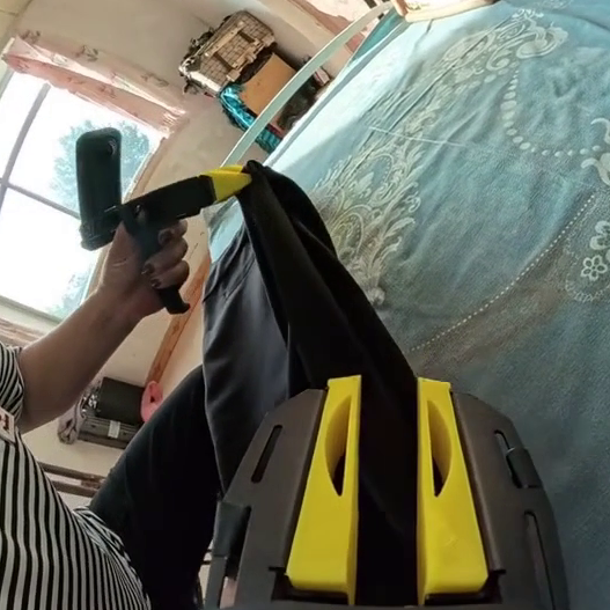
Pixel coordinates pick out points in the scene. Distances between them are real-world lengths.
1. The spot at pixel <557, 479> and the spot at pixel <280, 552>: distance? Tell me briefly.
About 16.4 cm apart.
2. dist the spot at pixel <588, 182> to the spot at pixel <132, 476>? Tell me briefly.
It comes to 69.5 cm.
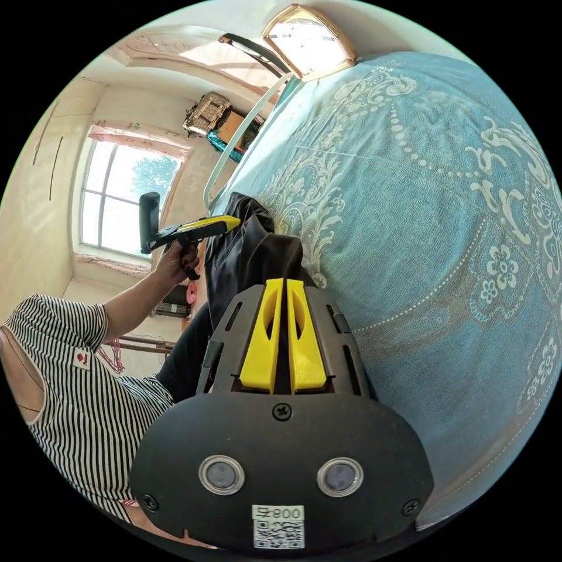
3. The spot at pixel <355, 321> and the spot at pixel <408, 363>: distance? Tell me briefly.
About 7.4 cm apart.
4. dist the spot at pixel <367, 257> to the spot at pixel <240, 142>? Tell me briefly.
It comes to 257.0 cm.
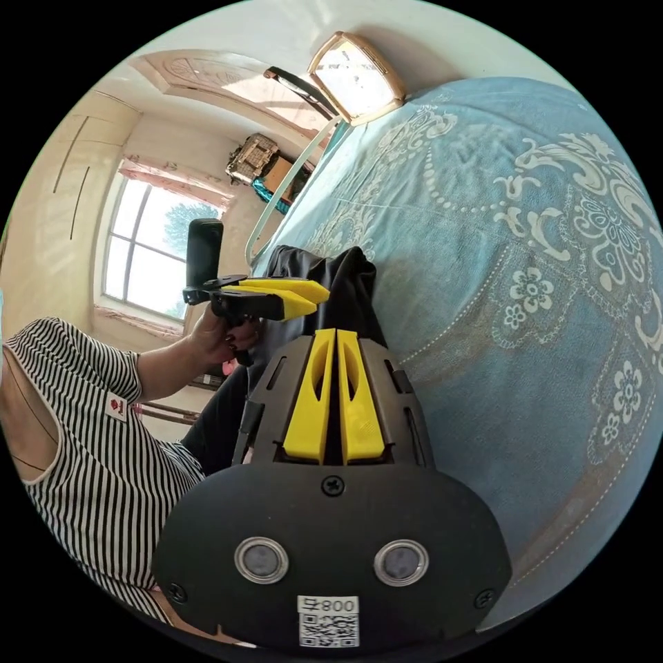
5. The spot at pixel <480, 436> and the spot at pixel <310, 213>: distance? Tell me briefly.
About 69.5 cm apart.
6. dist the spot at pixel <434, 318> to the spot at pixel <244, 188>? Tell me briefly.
It comes to 337.2 cm.
